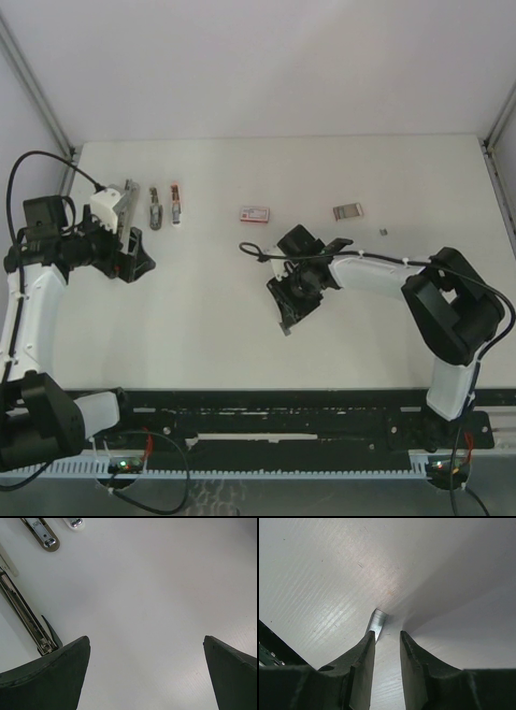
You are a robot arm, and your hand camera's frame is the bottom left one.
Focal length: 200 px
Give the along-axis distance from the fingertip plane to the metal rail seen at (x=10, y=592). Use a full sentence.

Depth-wise, along the approach, the metal rail seen at (x=10, y=592) lies in front of the fingers by 4.9 inches.

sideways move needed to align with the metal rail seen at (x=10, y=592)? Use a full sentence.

The arm's lateral step to align the jaws with the metal rail seen at (x=10, y=592) is 7.7 inches left.

